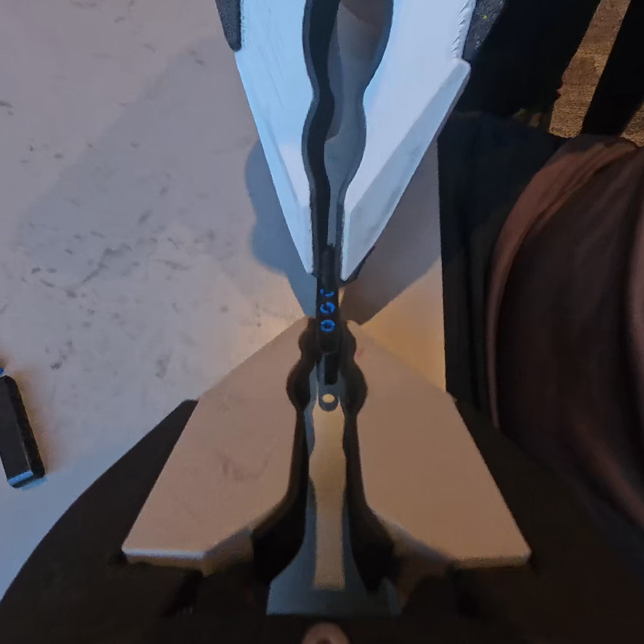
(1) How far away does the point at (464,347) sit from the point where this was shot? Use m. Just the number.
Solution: 0.249
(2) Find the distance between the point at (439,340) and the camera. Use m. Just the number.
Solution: 0.159
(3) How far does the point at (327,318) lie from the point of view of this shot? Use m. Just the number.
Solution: 0.133
